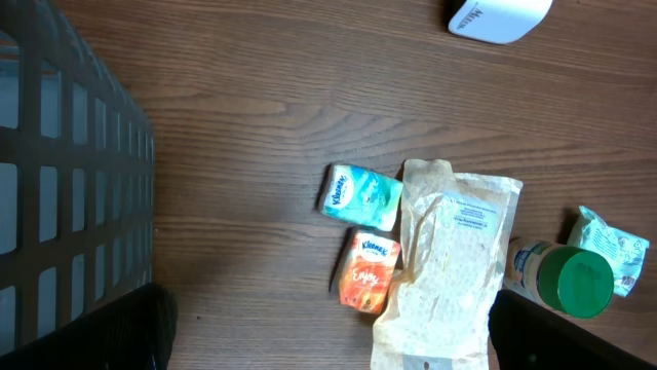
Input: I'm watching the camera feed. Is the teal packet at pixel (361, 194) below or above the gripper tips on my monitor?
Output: above
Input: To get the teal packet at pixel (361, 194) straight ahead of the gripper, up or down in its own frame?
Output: down
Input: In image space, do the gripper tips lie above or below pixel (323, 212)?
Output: below
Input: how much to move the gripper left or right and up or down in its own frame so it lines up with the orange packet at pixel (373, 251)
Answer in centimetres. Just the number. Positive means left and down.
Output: [-4.4, 13.4]
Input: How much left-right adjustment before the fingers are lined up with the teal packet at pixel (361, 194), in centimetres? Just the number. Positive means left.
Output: -3.2
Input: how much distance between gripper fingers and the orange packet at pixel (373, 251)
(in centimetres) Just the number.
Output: 24.6
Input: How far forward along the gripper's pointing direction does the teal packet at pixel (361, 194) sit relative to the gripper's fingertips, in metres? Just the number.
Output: 0.222
